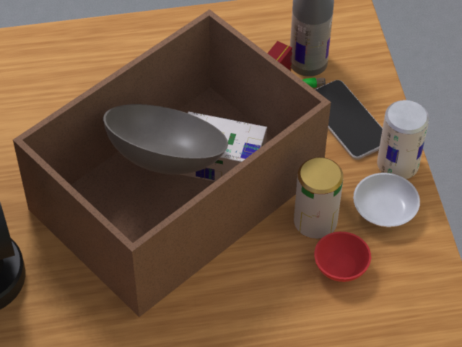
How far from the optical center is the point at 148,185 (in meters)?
1.837

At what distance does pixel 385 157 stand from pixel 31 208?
1.795ft

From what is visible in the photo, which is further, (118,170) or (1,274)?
(118,170)

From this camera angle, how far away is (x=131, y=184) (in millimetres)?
1837

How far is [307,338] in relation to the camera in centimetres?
167.8

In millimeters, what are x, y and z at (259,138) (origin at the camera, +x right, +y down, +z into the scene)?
(44, -54, 1811)

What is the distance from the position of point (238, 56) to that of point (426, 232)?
39.4cm

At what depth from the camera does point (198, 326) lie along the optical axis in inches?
66.51

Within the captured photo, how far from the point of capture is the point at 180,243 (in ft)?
5.413

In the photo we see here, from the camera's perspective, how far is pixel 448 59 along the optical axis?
9.862 ft

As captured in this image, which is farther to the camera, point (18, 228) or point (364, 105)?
point (364, 105)

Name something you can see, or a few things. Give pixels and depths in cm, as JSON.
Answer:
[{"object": "bowl", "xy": [386, 199], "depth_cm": 182.1}]

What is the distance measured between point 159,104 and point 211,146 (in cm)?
15.0

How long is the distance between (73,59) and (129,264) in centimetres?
52.6

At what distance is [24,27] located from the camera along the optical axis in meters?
2.045

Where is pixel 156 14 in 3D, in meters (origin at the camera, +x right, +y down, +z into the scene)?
(-0.131, -0.278, 2.066)

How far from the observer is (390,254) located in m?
1.766

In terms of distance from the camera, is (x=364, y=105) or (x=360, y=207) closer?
(x=360, y=207)
